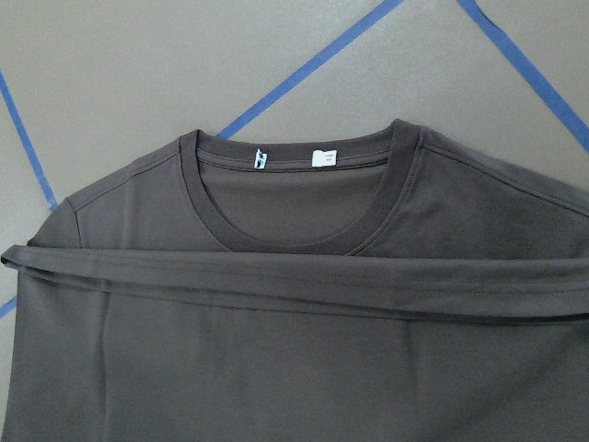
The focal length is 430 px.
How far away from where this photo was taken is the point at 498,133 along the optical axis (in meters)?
0.289

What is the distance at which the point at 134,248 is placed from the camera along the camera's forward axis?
0.377 metres

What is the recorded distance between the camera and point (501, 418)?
26.9 cm

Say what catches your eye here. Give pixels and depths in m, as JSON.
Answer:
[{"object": "hem", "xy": [294, 286], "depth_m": 0.323}, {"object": "collar", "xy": [294, 240], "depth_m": 0.330}]

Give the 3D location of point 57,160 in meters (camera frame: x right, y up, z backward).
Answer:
(-0.236, 0.058, -0.422)

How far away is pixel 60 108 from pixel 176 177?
0.164 meters

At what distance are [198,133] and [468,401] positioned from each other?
11.42 inches

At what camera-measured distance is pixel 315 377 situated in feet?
1.023

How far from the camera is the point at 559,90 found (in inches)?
10.98

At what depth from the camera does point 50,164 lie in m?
0.425

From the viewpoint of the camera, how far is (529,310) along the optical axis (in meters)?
0.269

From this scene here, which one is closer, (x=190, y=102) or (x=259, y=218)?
(x=259, y=218)

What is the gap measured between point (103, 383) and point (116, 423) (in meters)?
0.035

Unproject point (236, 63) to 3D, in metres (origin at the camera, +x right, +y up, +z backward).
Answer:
(-0.051, 0.134, -0.365)

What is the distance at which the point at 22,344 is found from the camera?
0.407m

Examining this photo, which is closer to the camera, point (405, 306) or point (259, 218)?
point (405, 306)

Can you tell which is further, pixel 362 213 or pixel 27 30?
pixel 27 30

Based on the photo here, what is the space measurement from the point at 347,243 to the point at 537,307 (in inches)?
5.08
